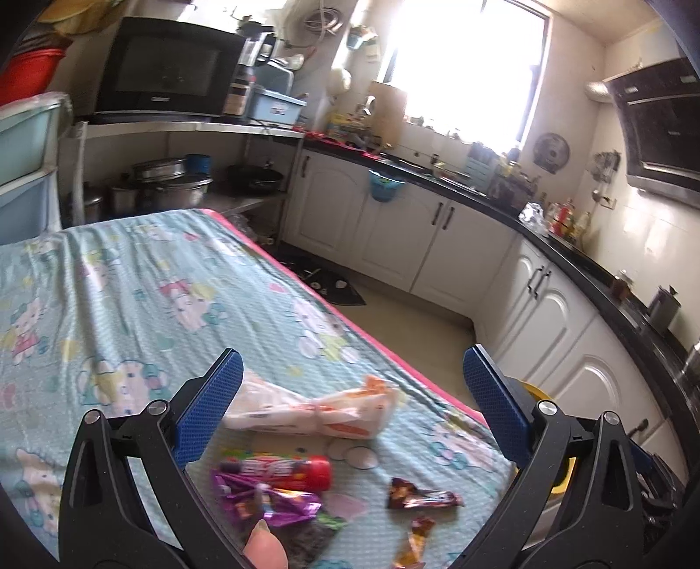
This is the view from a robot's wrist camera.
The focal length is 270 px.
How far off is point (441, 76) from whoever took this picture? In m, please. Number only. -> 1.493
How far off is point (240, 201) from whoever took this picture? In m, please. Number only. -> 1.144
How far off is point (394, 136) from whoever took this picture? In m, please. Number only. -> 1.682
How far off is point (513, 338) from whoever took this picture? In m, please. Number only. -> 0.948
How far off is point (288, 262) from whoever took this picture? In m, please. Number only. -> 1.581
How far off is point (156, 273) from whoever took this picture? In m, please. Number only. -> 0.339
